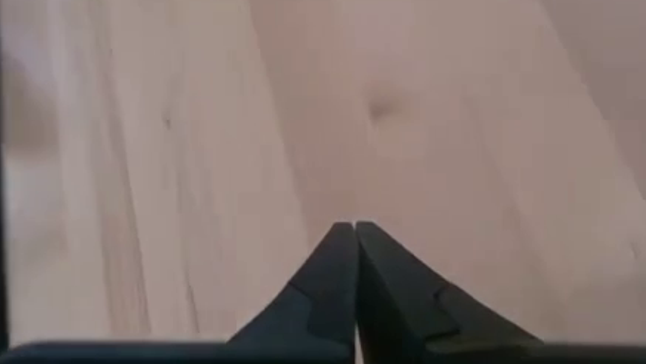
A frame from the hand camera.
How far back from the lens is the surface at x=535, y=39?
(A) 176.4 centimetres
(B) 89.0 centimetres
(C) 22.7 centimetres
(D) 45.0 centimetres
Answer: (C) 22.7 centimetres
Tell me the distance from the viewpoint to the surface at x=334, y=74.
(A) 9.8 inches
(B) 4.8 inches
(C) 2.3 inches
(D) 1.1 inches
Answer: (A) 9.8 inches
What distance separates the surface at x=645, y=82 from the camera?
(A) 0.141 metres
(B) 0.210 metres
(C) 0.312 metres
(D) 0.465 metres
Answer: (B) 0.210 metres
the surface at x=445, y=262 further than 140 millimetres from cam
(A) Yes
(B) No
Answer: (A) Yes
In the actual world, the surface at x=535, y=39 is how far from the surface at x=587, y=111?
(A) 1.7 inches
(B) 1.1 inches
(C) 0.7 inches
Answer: (A) 1.7 inches
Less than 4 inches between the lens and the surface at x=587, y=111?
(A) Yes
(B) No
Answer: (B) No
